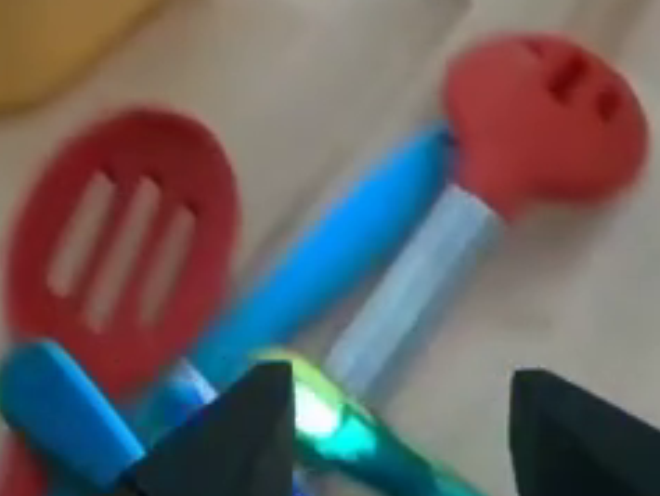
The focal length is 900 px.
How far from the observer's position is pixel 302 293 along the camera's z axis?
26.3 cm

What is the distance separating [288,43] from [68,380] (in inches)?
8.05

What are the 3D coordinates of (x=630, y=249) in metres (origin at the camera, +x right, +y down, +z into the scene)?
(0.111, 0.000, 0.333)

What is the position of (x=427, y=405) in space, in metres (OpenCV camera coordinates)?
(0.031, 0.050, 0.290)

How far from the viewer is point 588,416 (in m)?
0.088

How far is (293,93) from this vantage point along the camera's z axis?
0.361 metres

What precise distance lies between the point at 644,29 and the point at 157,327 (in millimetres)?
265

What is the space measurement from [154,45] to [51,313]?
14.7 cm

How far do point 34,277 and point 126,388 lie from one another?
0.149 feet

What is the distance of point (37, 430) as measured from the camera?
8.25 inches

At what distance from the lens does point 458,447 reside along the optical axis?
0.284 metres

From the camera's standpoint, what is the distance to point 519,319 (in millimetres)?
311

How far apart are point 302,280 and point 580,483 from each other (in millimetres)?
183

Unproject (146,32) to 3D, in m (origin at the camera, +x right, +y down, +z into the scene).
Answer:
(-0.074, -0.087, 0.361)

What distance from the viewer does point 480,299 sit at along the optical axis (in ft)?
1.028

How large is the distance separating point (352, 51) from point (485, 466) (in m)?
0.183

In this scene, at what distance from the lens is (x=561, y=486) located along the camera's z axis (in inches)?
3.52

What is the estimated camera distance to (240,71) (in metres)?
0.362
